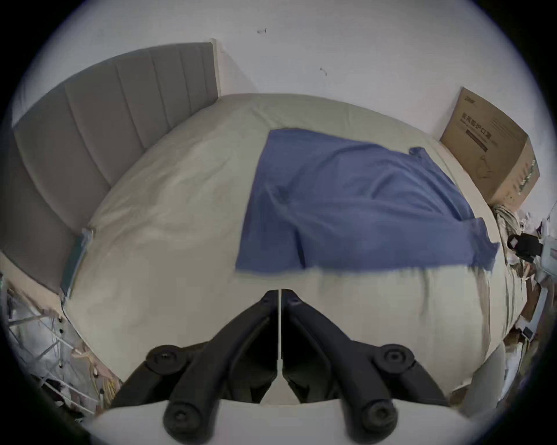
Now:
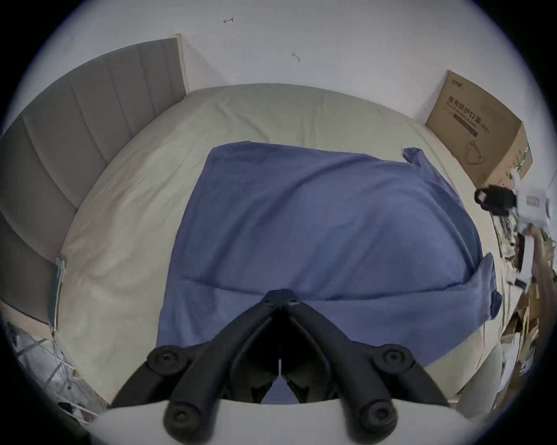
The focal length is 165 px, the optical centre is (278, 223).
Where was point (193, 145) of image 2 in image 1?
[239, 141]
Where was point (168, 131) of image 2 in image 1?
[209, 128]
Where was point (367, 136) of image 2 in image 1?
[388, 147]
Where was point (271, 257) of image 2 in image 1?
[317, 231]
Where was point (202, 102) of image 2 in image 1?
[238, 106]
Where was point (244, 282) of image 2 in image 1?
[296, 248]
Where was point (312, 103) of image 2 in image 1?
[338, 115]
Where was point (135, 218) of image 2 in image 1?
[186, 195]
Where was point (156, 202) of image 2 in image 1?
[209, 183]
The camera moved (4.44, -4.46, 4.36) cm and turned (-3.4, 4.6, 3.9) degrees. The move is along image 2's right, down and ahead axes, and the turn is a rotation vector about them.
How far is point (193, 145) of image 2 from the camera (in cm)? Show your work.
Match in image 1: (239, 141)
Lens distortion: too large to triangulate
Estimated depth: about 30.0 cm
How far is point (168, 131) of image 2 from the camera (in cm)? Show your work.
Match in image 1: (209, 128)
Lens distortion: too large to triangulate
Estimated depth: about 35.0 cm
